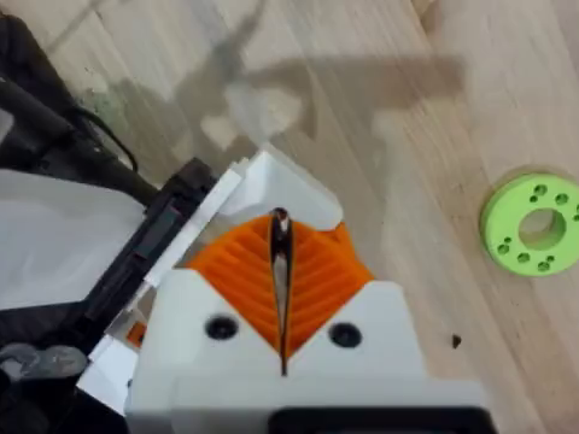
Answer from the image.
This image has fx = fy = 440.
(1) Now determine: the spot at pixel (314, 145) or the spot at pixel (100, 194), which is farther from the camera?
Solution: spot at pixel (314, 145)
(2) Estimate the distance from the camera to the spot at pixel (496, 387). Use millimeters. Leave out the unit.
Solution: 462
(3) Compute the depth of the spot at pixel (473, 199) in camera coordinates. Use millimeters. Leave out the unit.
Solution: 399
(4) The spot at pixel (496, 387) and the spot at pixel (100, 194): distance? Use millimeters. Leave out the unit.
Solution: 436
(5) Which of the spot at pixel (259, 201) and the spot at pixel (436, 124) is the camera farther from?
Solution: spot at pixel (436, 124)
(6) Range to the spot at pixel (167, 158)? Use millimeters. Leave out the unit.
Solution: 400
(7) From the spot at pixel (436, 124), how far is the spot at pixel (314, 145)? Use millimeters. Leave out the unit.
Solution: 105
